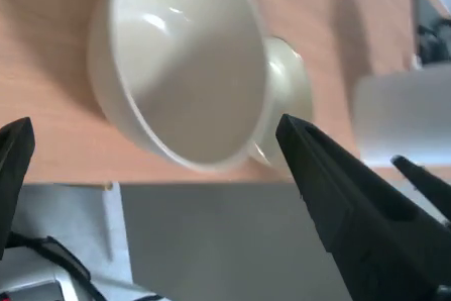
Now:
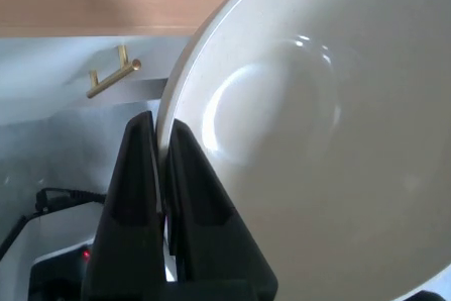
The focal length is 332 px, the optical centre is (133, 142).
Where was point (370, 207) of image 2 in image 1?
out of view
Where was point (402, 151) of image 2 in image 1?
out of view
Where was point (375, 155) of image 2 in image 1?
out of view
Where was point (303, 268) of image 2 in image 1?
out of view
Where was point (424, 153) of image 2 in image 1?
out of view
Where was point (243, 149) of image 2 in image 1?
out of view
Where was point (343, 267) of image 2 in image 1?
out of view
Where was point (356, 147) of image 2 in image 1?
out of view
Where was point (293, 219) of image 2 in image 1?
out of view
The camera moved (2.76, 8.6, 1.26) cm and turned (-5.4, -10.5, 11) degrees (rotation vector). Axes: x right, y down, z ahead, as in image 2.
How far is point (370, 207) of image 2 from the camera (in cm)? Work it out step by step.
Same point in image 1: out of view, so can't triangulate
Depth by eye ~ 15.9 cm
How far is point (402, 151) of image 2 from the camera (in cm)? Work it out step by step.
Same point in image 1: out of view, so can't triangulate
Depth by eye ~ 15.6 cm
